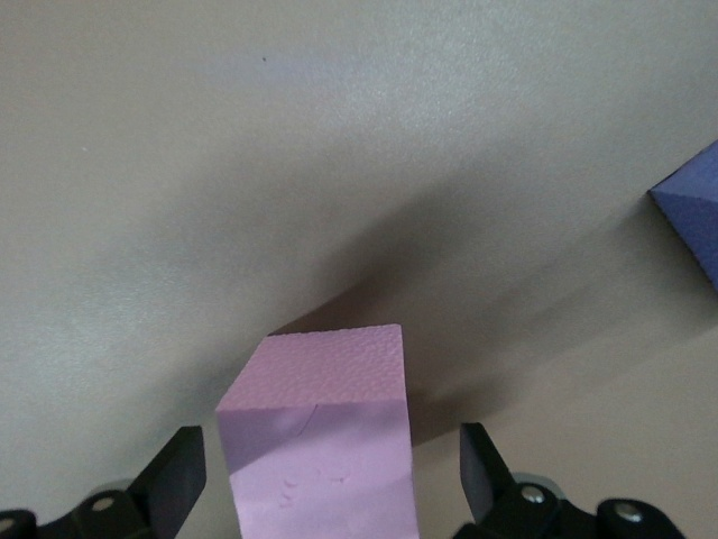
Measuring horizontal pixel position from the image's left edge, is the pink block seen at (312, 418) nearer to that edge than the purple block seen at (687, 195)?

yes

If the image is rotated 180 degrees, which side of the pink block seen at (312, 418) does the purple block seen at (687, 195) end up on: left or right?

left

